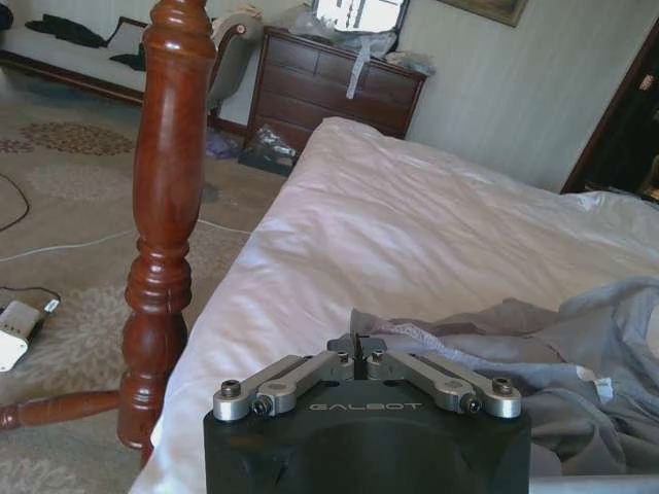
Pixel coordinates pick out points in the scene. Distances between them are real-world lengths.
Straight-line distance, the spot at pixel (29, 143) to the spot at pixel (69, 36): 4.6 feet.
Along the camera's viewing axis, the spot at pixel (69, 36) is 9.9 feet out.
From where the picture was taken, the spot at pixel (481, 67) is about 10.7 feet away.
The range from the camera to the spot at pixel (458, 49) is 10.5 feet.
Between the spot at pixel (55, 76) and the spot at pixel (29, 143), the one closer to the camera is the spot at pixel (29, 143).
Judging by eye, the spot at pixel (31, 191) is 5.6 feet from the camera.
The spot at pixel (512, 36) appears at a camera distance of 10.3 feet.
